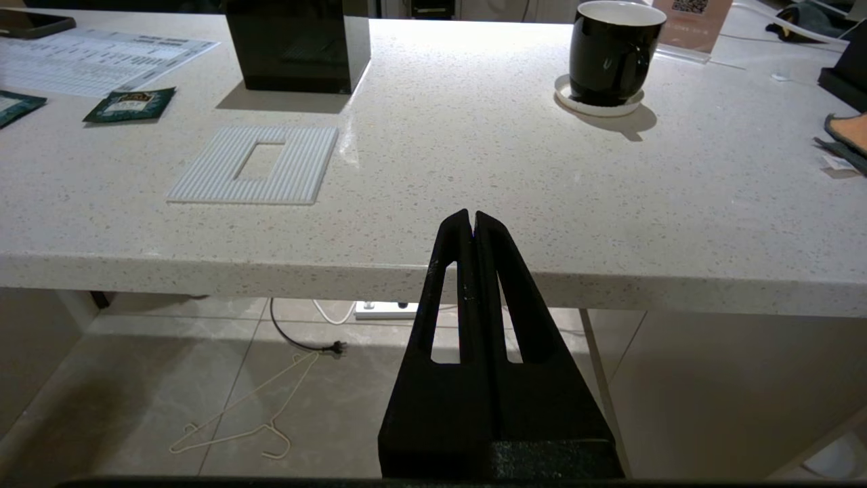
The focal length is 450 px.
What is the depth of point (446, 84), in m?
0.567
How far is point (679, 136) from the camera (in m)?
0.479
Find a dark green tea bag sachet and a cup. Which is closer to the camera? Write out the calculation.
Dark green tea bag sachet: at (127, 106), depth ~ 49.1 cm
Cup: at (618, 26), depth ~ 44.3 cm
Compare the depths: 44.3 < 49.1
Closer: cup
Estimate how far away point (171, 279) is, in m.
0.337
